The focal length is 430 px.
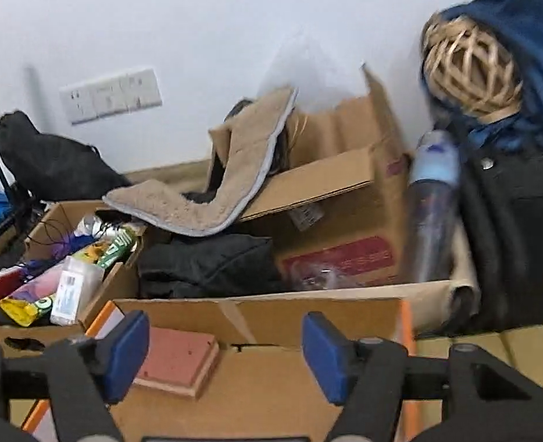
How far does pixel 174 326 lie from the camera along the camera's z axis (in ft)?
1.535

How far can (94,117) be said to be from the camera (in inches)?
37.61

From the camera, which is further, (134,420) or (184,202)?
(184,202)

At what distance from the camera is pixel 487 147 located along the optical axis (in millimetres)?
681

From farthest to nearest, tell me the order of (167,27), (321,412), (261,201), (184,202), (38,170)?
(167,27), (38,170), (184,202), (261,201), (321,412)

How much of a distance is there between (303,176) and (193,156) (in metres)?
0.499

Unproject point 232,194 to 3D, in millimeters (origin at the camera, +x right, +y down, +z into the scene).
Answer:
(-50, -34, 562)

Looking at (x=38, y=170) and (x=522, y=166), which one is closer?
(x=522, y=166)

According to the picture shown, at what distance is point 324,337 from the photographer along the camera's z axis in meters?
0.109

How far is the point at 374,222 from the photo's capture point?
0.563m

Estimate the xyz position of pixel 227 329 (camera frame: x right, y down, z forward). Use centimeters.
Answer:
(-4.6, 11.7, 45.5)

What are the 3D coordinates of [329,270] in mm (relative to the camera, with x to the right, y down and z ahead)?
(75, 63, 549)

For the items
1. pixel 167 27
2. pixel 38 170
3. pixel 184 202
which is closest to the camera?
pixel 184 202

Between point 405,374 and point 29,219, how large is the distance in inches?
33.49

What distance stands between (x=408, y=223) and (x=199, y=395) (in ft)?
1.107

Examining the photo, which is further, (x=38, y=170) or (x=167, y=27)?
(x=167, y=27)

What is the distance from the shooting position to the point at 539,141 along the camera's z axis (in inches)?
25.11

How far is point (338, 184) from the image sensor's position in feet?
1.600

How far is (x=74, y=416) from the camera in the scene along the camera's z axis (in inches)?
2.40

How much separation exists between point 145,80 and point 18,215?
0.404 meters

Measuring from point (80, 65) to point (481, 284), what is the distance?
3.019 feet

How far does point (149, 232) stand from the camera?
0.628 metres

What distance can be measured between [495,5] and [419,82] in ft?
0.815
